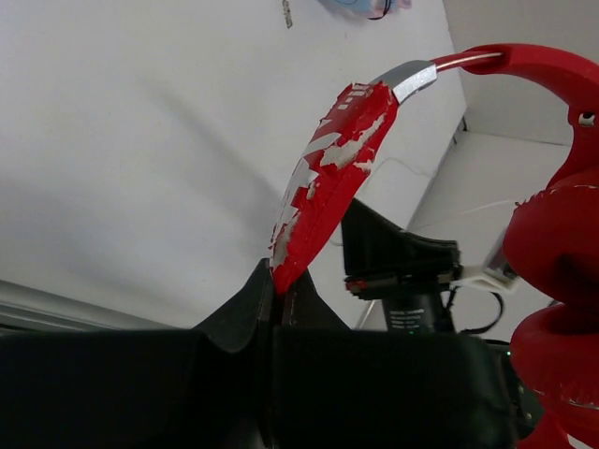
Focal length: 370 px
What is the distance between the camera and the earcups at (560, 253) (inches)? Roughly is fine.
6
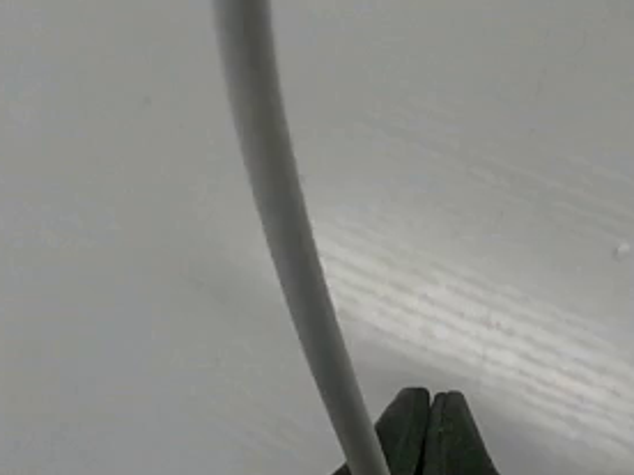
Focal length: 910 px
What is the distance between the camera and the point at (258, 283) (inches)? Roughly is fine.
13
